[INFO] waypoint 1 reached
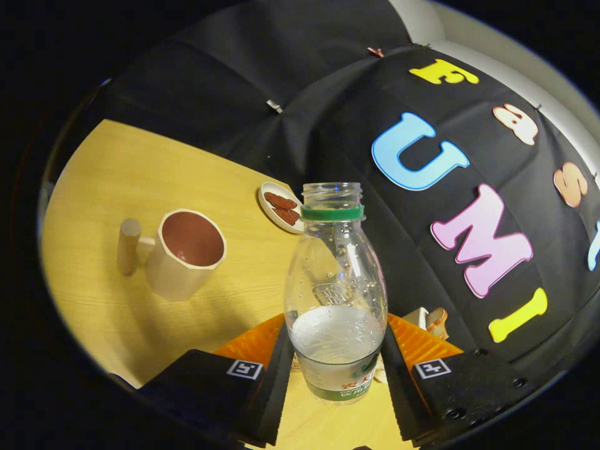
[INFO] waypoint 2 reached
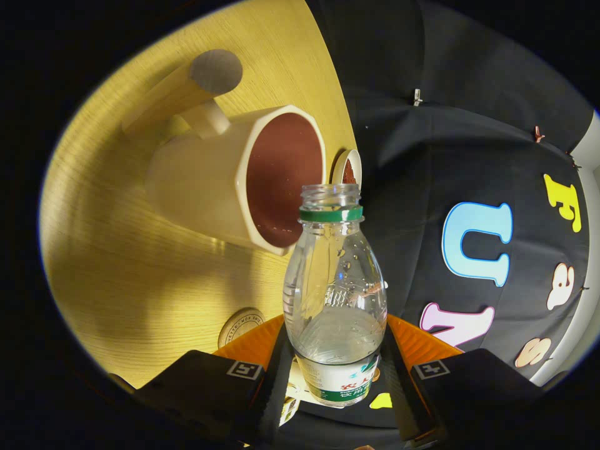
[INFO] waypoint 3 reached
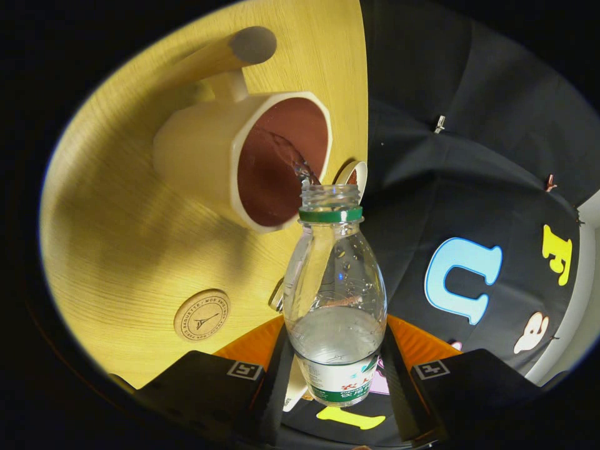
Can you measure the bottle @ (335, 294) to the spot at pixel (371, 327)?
About 3.1cm
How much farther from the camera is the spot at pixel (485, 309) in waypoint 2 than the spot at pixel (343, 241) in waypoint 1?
31.5cm
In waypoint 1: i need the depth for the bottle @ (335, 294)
About 9.2cm
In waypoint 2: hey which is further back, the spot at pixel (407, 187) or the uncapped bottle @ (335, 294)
The spot at pixel (407, 187)
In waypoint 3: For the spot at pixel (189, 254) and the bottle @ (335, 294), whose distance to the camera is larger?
The spot at pixel (189, 254)
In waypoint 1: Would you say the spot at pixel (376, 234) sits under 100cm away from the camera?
Yep
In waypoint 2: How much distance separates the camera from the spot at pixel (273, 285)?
About 32.9cm
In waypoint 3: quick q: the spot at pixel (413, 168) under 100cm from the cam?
Yep
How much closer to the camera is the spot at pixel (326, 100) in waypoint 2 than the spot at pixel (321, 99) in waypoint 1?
46.5cm
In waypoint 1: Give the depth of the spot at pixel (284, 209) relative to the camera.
About 70.7cm
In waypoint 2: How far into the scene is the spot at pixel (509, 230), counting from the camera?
About 44.6cm
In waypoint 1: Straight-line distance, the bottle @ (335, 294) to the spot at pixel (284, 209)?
About 62.7cm
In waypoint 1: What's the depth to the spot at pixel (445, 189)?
About 55.2cm
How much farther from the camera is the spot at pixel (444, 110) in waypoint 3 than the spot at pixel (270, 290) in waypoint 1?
23.8cm
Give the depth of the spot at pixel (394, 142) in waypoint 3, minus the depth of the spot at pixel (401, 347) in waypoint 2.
78.2cm
